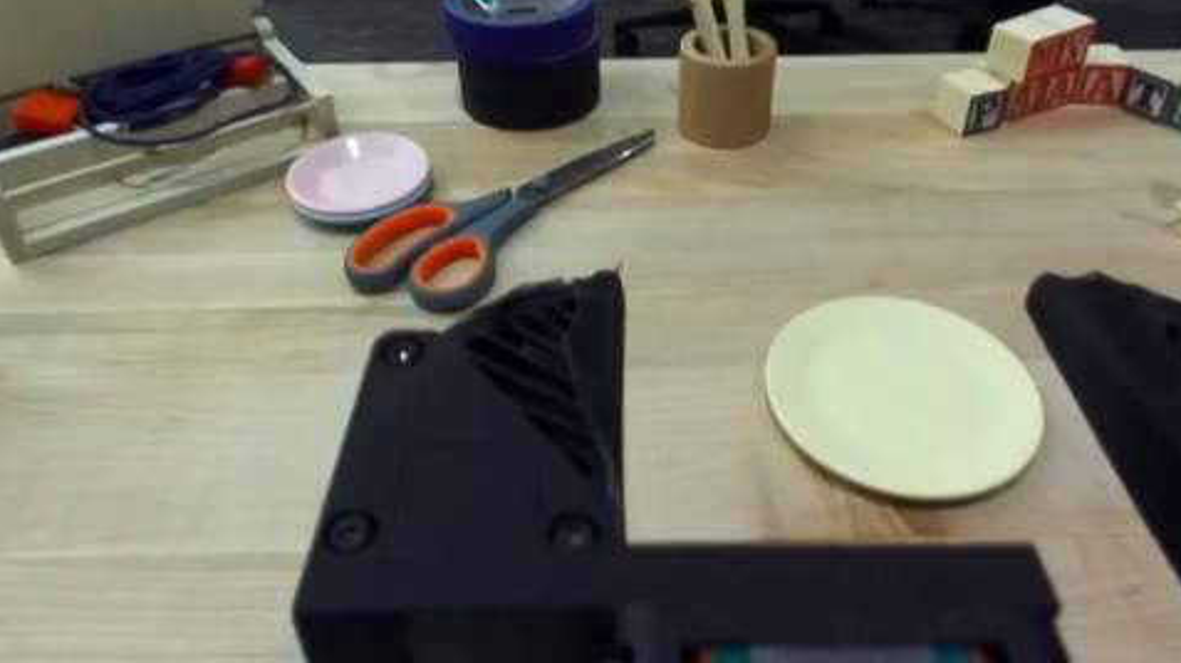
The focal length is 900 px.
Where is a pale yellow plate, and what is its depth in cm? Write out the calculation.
Position in the image: (904, 399)
Endpoints: (773, 341), (1033, 457)
Apparent size = √((1033 - 773)² + (457 - 341)²) = 285 px
Physical size ≈ 11.5 cm
Depth = focal length × physical size / apparent size = 900 × 11.5 / 285 = 36.3 cm
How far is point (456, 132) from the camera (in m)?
0.58
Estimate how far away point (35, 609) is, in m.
0.32
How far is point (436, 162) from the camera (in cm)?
55.2
